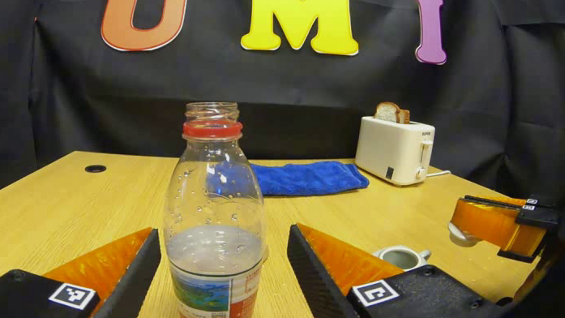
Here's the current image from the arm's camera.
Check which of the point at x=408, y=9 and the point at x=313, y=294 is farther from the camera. The point at x=408, y=9
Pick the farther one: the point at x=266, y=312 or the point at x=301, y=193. The point at x=301, y=193
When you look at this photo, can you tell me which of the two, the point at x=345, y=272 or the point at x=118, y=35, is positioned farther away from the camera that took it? The point at x=118, y=35
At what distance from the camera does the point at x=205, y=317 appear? 12.9 centimetres
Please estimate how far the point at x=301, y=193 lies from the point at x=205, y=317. 37.1 centimetres
